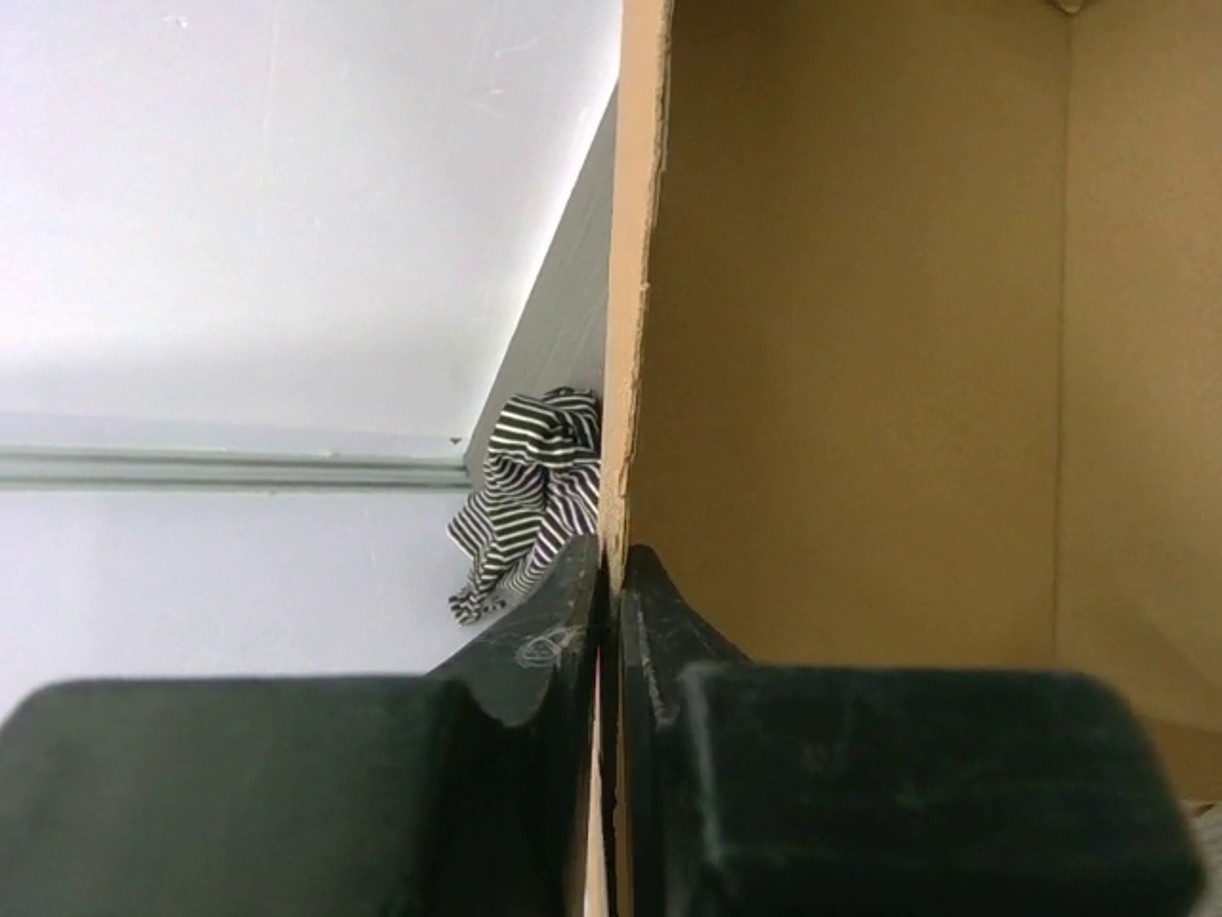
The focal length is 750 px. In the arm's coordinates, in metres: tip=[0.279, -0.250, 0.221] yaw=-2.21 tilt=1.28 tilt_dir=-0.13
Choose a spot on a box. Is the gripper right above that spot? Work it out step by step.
Box: pixel (913, 333)
Where the gripper would land: (1102, 549)
Offset right in the picture ≈ -0.022 m
Offset up in the picture ≈ 0.070 m
Picture right, in the arm's axes = (cos(yaw), sin(yaw)) = (cos(-2.21), sin(-2.21)) = (-0.597, -0.803)
Picture up, in the arm's axes = (-sin(yaw), cos(yaw)) = (0.803, -0.597)
Move = offset right × picture right + offset up × picture up = -0.022 × (-0.597, -0.803) + 0.070 × (0.803, -0.597) = (0.069, -0.024) m
Target = tip + move = (0.279, -0.250) + (0.069, -0.024) = (0.348, -0.274) m
Distance to move = √(0.069² + (-0.024)²) = 0.073 m
Lined up (within 0.02 m)? 0.073 ≥ 0.02, so no
